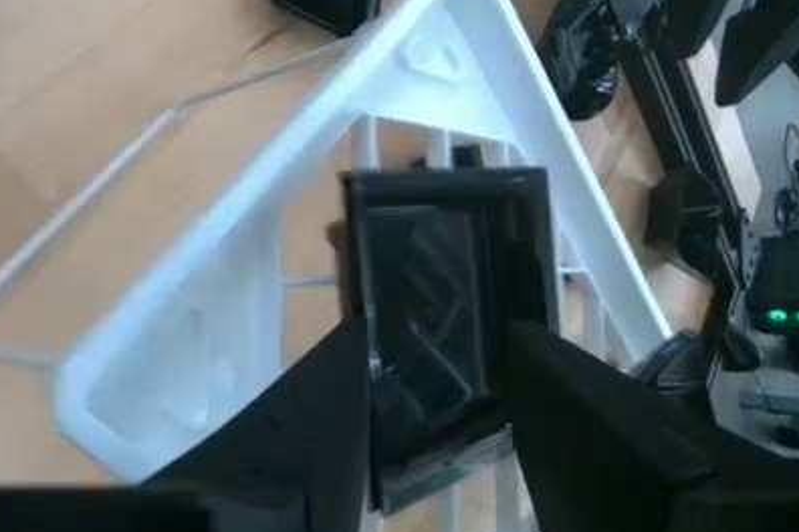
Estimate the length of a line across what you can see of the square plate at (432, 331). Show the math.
Physical span ≈ 6.1 cm
Edge pixels: (440, 168), (463, 473)
Span in pixels = √((463 - 440)² + (473 - 168)²) = 306 px
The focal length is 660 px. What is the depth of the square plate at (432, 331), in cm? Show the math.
Distance = focal length × physical span / span in pixels = 660 × 6.1 / 306 = 13.2 cm
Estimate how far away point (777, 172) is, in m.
3.438
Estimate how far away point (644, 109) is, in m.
0.570
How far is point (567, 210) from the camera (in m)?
0.196
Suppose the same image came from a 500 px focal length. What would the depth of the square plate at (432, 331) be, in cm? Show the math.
Distance = focal length × physical span / span in pixels = 500 × 6.1 / 306 = 10.0 cm
